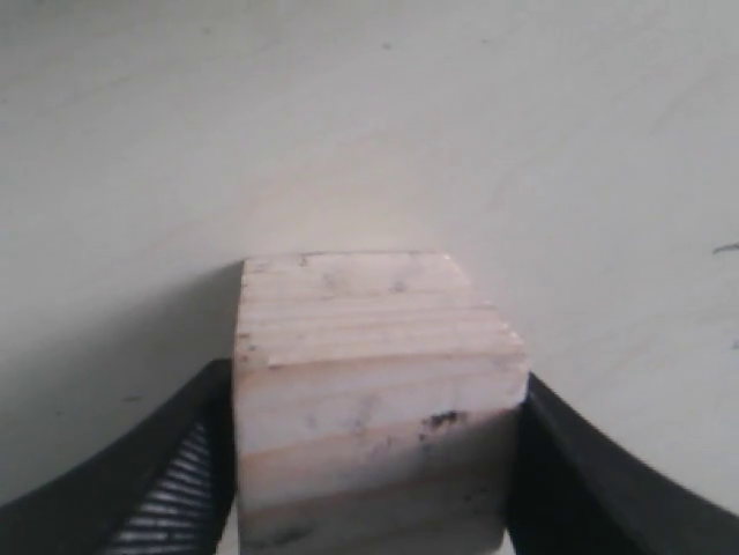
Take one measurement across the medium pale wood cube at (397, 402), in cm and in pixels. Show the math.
True span ≈ 4.8 cm
Edge pixels: (233, 402), (522, 402)
Apparent span = 522 − 233 = 289 px
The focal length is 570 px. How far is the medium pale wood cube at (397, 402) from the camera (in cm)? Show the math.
Distance from the camera = focal length × true span ÷ apparent span = 570 × 4.8 ÷ 289 = 9.5 cm
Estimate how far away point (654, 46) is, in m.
0.13
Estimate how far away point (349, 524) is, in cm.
10.1
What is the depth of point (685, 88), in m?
0.14
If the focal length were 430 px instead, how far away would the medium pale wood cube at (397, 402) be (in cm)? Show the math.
Distance from the camera = focal length × true span ÷ apparent span = 430 × 4.8 ÷ 289 = 7.1 cm
